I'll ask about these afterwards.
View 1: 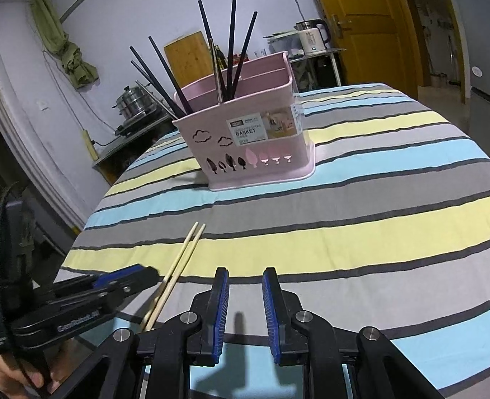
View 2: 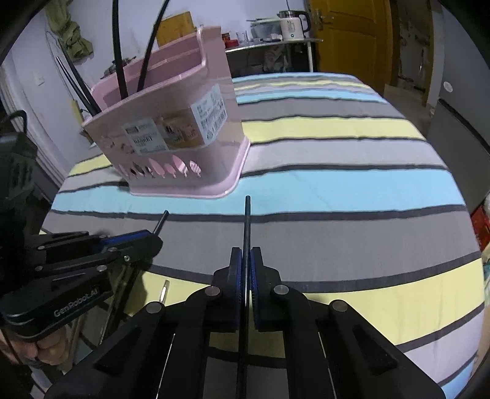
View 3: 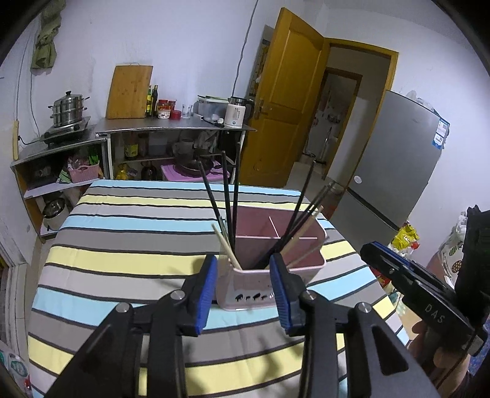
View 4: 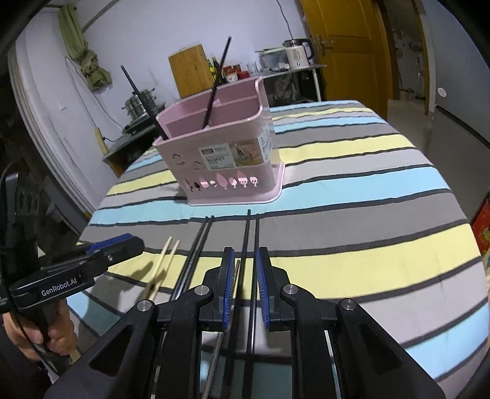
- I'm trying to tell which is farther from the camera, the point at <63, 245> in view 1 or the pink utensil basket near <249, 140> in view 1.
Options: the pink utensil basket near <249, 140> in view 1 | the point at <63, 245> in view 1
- the point at <63, 245> in view 1
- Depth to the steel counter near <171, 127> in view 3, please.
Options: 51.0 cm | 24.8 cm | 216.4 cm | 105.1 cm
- 105.1 cm
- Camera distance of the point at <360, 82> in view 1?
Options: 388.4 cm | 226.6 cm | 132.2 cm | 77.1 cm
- 132.2 cm
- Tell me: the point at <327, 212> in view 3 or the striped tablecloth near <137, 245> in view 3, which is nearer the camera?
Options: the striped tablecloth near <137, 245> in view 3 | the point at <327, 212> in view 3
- the striped tablecloth near <137, 245> in view 3
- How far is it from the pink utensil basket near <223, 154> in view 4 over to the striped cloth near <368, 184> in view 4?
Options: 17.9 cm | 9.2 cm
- 17.9 cm
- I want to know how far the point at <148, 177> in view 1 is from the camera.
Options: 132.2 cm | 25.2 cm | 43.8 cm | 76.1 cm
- 43.8 cm
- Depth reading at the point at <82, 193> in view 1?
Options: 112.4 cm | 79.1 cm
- 112.4 cm
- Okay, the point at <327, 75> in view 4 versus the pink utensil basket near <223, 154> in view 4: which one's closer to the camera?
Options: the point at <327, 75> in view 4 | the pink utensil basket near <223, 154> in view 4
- the pink utensil basket near <223, 154> in view 4
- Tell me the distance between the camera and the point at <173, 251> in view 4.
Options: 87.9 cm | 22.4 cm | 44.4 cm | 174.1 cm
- 22.4 cm
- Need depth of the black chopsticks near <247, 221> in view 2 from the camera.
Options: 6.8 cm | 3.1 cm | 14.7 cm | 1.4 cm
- 14.7 cm
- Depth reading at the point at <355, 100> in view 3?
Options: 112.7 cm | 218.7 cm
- 218.7 cm
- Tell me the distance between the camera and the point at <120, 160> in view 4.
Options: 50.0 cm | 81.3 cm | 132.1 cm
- 132.1 cm
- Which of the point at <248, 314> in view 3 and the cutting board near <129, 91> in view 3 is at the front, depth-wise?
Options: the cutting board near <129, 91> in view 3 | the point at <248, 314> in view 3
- the point at <248, 314> in view 3
